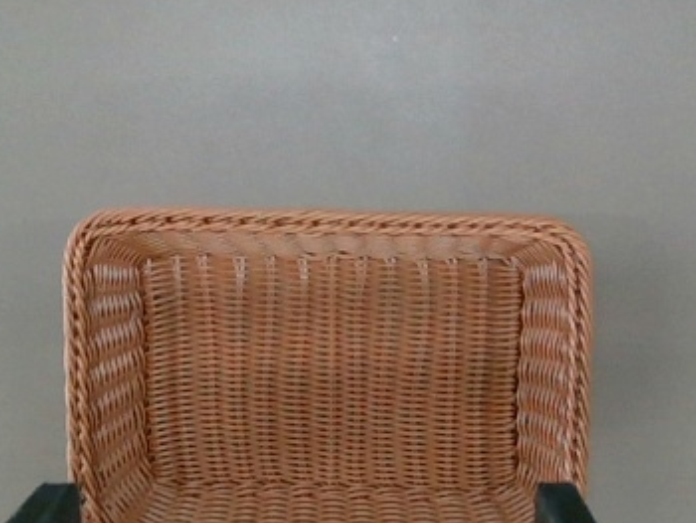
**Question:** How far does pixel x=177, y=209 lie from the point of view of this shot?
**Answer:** 50.2cm.

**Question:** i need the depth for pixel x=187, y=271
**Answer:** 55.9cm.

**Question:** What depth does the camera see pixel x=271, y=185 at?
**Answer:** 55.6cm.

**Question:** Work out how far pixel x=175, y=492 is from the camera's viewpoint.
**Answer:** 57.5cm.

